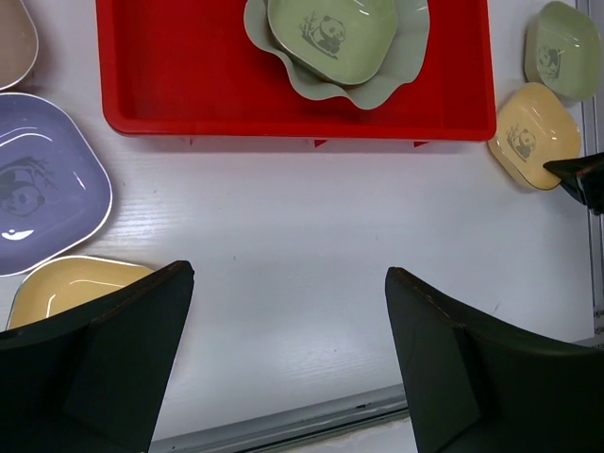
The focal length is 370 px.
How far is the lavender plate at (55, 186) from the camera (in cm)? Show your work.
True size ≈ 13.5 cm
Edge pixels: (56, 107), (56, 255)
Size in the image = 255 - 107 = 148 px
Depth = focal length · true size / size in the image = 370 · 13.5 / 148 = 33.8 cm
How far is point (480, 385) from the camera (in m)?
0.069
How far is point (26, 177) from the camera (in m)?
0.347
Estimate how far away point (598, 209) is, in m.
0.507
